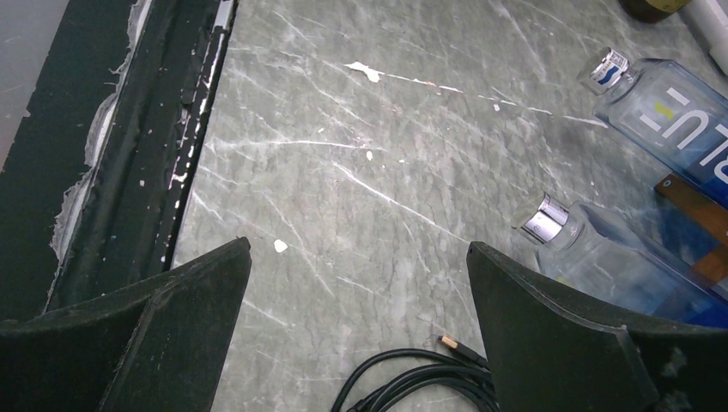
the blue bottle at 658,103 ahead of fingertips along the gripper's axis: 16.5 cm
the blue bottle at 658,103 left/right of gripper: right
